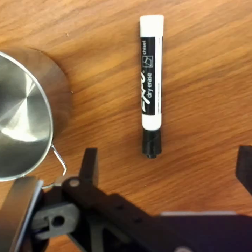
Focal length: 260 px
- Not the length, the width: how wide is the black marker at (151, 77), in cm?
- about 1.8 cm
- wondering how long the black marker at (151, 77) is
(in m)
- about 0.129 m
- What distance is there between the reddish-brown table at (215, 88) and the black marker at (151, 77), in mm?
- about 61 mm
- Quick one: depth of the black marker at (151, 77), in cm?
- about 22.1 cm
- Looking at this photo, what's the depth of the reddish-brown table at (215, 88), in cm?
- about 23.3 cm
